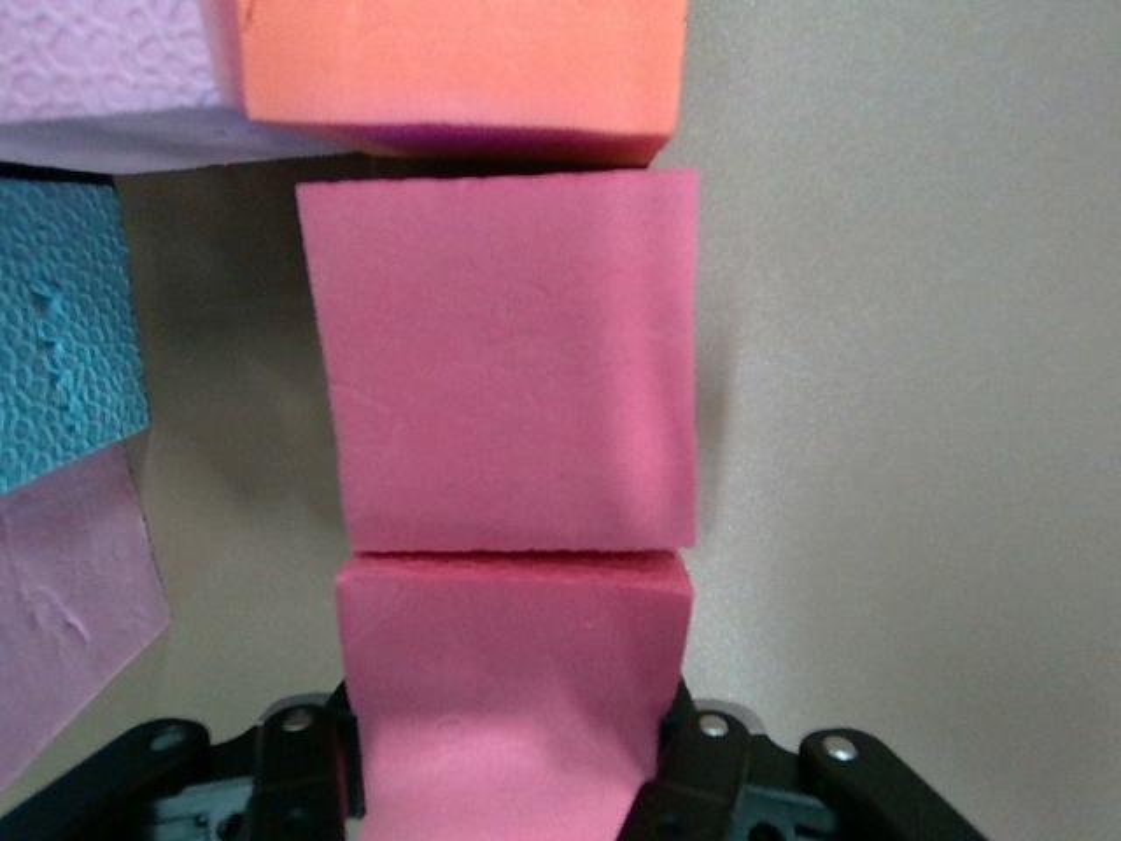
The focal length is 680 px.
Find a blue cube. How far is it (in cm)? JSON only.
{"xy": [63, 333], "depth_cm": 14.4}
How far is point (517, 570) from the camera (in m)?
0.112
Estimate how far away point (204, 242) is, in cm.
15.9
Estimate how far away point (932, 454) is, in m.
0.164
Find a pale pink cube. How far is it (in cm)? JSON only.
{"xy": [70, 615], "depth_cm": 15.8}
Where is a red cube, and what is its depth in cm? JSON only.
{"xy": [510, 701], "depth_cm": 11.7}
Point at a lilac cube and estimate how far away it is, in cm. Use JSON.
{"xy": [105, 63], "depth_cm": 9.2}
